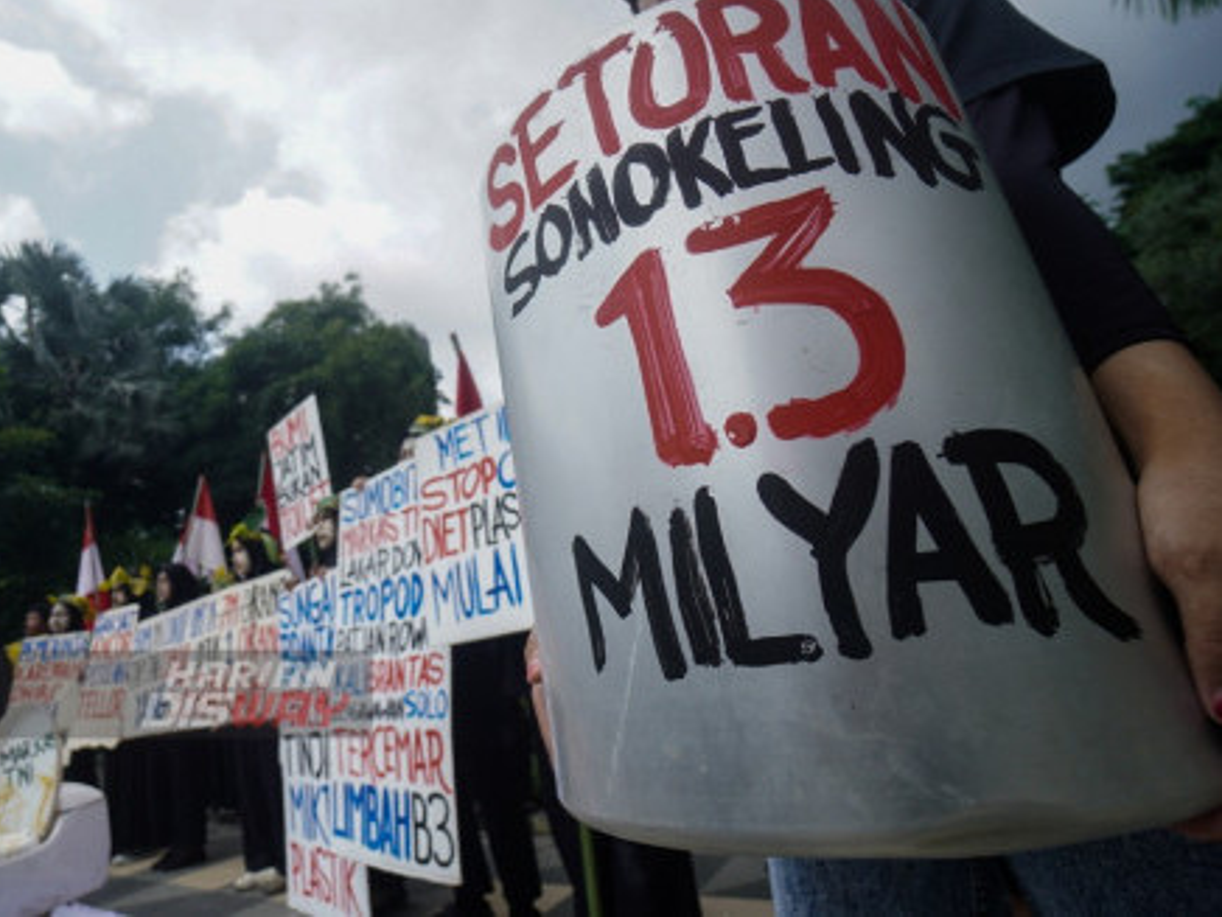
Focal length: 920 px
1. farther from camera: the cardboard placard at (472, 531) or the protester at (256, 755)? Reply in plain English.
Of the cardboard placard at (472, 531) and the protester at (256, 755), the camera is farther from the protester.
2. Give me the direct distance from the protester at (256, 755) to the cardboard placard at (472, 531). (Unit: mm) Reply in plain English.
The protester at (256, 755) and the cardboard placard at (472, 531) are 1803 mm apart.
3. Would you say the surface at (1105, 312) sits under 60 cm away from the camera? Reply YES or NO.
NO
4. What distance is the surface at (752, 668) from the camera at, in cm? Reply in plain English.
Seen from the camera, the surface at (752, 668) lies at a depth of 89.7 cm.
